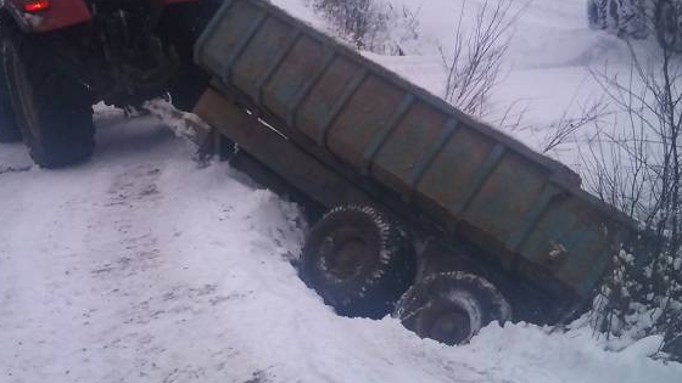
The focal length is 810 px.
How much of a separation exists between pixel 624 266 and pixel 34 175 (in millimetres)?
5540

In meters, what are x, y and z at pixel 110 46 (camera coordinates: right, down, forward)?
(-2.29, -1.44, 7.88)

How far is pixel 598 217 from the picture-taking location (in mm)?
5084

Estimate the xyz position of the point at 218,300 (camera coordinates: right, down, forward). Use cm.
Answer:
(-72, 64, 474)

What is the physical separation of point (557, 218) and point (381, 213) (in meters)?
1.40

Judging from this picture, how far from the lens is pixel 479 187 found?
5.31 metres

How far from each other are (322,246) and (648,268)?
7.17 feet

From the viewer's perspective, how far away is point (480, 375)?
13.8 ft

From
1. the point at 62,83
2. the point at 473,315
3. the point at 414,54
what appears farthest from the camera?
the point at 414,54

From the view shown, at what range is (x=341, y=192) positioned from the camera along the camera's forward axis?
20.8 ft

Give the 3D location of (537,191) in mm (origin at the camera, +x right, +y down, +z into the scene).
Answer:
(1234, -2, 5158)

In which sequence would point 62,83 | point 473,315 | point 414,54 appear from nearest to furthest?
point 473,315 → point 62,83 → point 414,54

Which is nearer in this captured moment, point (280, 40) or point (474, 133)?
point (474, 133)

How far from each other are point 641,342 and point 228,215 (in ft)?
10.0

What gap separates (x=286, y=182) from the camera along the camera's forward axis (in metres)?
6.90

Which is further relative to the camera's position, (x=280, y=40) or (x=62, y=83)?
(x=62, y=83)

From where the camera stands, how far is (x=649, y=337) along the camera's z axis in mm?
4562

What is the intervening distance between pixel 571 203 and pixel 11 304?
351 cm

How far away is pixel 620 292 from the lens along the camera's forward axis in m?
5.11

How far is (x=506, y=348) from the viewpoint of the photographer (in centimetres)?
456

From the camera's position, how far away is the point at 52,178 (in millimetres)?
7716

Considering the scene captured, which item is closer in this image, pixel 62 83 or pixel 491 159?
pixel 491 159

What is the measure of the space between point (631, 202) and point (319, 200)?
2319 millimetres
